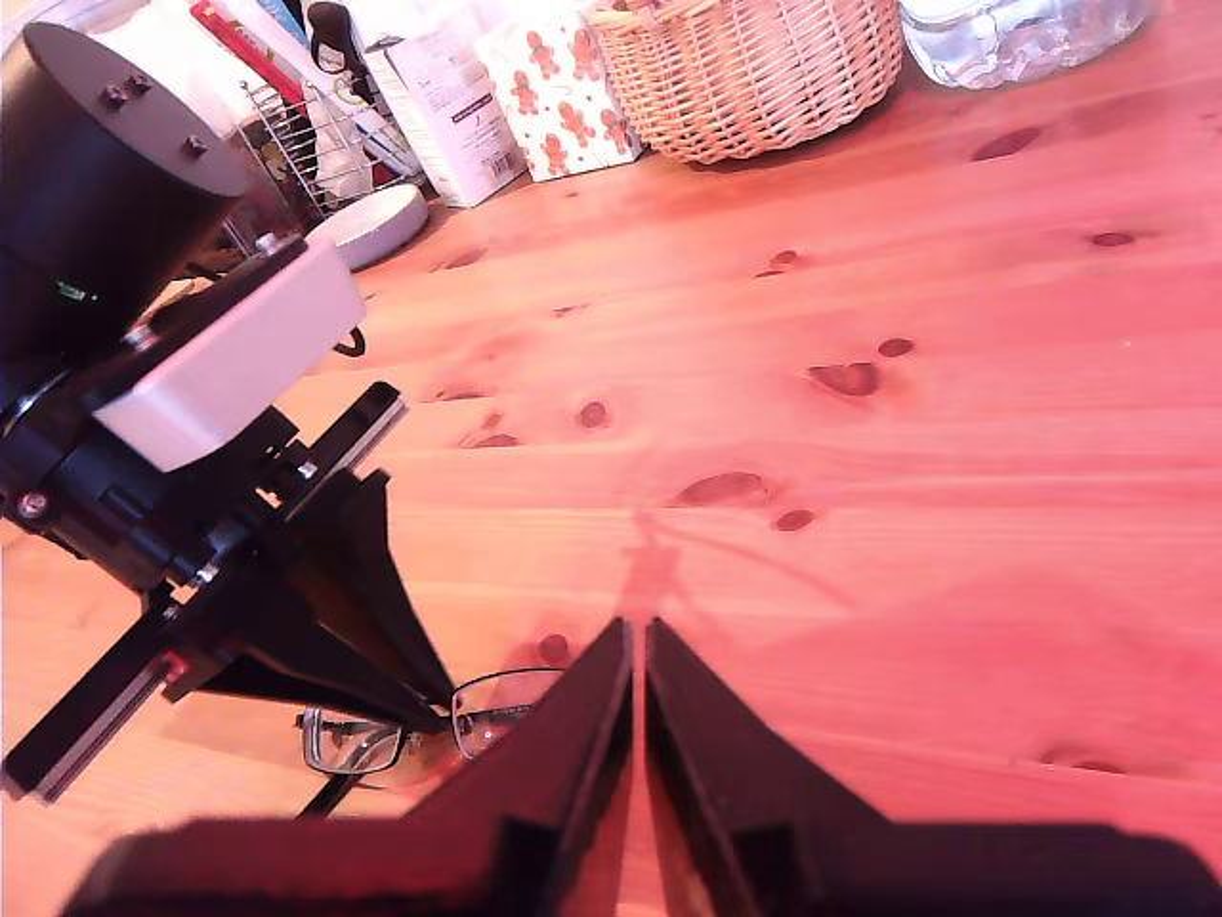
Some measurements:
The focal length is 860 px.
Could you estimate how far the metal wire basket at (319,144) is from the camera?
Depth: 89.7 centimetres.

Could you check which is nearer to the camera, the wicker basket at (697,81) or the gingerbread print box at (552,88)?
Going with the wicker basket.

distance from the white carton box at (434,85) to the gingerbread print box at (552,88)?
Looks like 11.8 centimetres.

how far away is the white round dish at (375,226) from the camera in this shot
The white round dish at (375,226) sits about 80.0 centimetres away.

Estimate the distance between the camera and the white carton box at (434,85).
About 76.6 centimetres.

